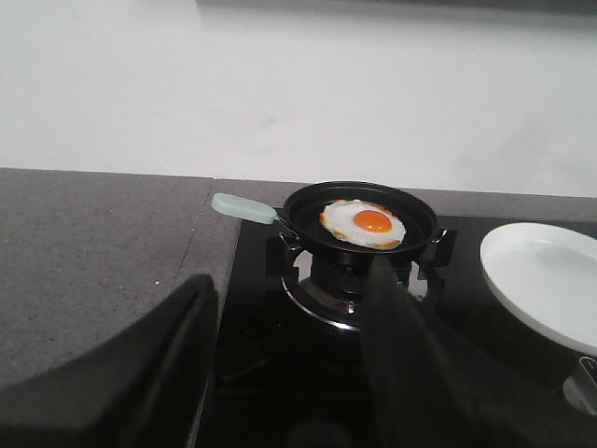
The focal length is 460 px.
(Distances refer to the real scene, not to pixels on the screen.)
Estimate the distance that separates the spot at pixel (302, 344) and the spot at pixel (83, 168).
51.4 cm.

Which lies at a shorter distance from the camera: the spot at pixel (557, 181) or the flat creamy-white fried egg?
The flat creamy-white fried egg.

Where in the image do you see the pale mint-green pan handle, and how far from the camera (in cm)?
(243, 208), 42.9 cm

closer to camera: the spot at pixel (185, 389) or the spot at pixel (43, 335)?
The spot at pixel (185, 389).

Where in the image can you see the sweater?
Can't see any sweater.

